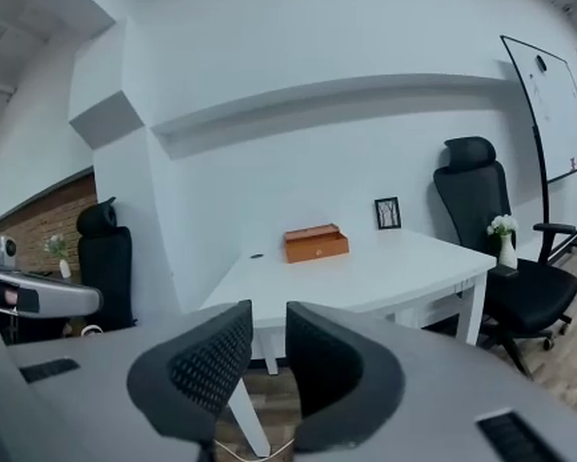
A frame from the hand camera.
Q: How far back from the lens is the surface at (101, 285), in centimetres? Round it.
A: 78 centimetres
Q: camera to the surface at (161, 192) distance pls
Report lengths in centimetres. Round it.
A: 92 centimetres
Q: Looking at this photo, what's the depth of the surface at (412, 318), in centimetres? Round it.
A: 126 centimetres
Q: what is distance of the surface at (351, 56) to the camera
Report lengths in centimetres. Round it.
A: 79 centimetres
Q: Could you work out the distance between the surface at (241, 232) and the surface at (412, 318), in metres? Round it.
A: 1.26 metres
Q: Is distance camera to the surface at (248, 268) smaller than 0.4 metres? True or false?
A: false
